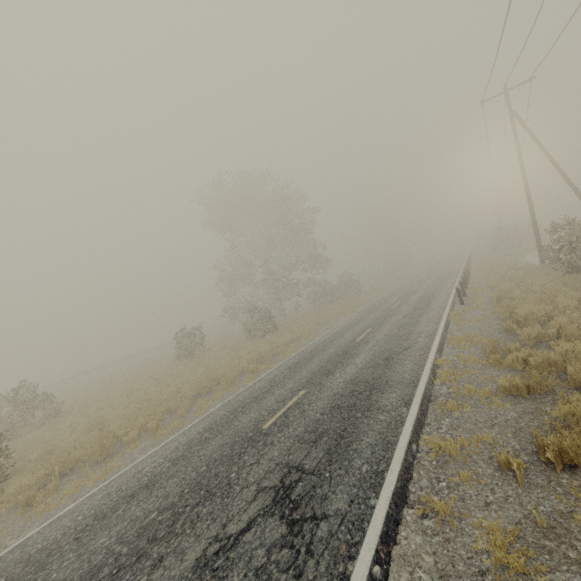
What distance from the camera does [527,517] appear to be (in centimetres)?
368

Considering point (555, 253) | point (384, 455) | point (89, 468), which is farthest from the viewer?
point (555, 253)

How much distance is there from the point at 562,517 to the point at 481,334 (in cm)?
808

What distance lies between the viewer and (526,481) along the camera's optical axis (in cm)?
418

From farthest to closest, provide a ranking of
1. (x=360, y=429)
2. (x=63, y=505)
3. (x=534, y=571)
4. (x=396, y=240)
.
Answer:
(x=396, y=240) → (x=63, y=505) → (x=360, y=429) → (x=534, y=571)

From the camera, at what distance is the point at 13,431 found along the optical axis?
56.9 feet

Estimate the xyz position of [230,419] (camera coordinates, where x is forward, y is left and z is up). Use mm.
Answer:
(9086, 1888, -4046)

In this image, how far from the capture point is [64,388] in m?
31.6

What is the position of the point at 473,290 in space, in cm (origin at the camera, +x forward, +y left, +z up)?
(1769, -1114, -3)

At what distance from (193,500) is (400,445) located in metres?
4.10

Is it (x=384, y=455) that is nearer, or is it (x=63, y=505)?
(x=384, y=455)

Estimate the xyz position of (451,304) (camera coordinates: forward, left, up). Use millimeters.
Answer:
(16422, -9109, -795)

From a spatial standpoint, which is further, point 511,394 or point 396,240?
point 396,240

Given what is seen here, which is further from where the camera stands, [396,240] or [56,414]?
[396,240]

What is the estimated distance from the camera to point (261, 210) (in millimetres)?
33250

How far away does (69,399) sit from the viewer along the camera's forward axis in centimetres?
2284

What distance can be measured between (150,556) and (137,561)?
20 cm

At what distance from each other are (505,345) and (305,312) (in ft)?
89.7

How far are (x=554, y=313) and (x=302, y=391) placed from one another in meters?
9.10

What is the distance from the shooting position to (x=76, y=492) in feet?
26.0

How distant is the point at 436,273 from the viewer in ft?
114
